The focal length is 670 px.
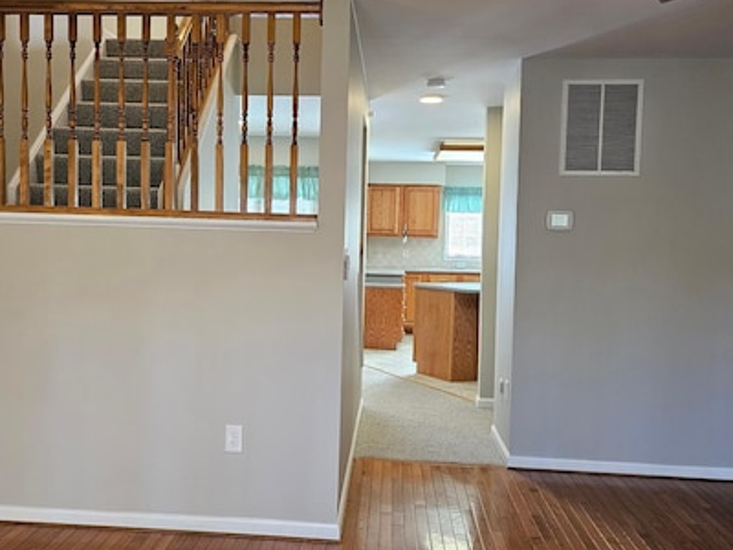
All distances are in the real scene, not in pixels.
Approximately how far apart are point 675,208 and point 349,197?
189 cm

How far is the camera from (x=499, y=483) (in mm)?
3658

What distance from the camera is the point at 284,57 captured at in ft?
15.4

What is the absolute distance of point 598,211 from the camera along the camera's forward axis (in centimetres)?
383

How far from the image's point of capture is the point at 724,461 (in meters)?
3.86

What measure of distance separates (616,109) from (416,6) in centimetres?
147

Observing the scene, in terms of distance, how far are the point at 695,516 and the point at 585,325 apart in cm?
107

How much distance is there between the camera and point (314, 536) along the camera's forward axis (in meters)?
2.86

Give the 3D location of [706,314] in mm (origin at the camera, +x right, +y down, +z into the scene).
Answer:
(1833, 214, 3829)

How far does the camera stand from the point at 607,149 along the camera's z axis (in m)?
3.81

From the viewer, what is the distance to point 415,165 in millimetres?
9359

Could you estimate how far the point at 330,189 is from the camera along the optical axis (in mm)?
2788

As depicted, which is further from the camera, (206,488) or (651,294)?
(651,294)

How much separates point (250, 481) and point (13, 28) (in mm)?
3177

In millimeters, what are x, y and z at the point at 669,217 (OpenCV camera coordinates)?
(1636, -314, 3815)

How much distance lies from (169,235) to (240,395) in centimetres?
75

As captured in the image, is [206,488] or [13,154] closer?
[206,488]

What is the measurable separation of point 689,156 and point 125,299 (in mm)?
3030

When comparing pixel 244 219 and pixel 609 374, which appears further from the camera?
pixel 609 374

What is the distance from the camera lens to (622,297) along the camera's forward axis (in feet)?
12.6

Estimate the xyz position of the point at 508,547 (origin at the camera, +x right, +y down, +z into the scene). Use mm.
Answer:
(586, 1136, 2875)
